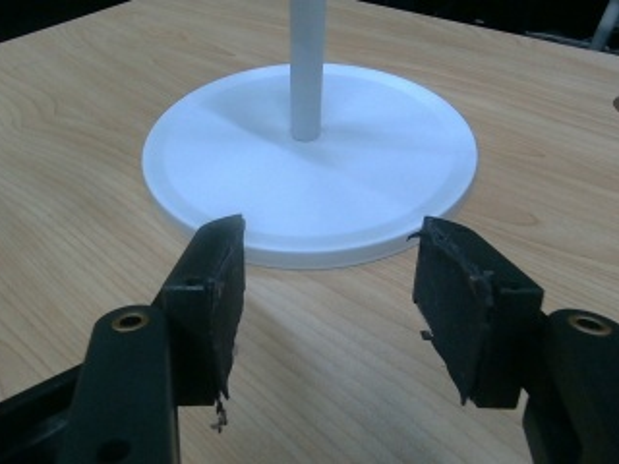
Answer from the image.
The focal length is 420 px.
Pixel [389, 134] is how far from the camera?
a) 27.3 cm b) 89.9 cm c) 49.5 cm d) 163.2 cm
a
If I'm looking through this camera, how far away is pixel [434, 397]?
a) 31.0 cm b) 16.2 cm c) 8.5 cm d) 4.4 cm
b
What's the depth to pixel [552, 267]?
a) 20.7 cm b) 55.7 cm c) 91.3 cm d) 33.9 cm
a
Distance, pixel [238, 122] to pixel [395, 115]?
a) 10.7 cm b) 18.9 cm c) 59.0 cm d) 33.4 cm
a
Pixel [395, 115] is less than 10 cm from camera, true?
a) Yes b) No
b
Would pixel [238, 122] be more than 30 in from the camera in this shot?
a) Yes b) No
b
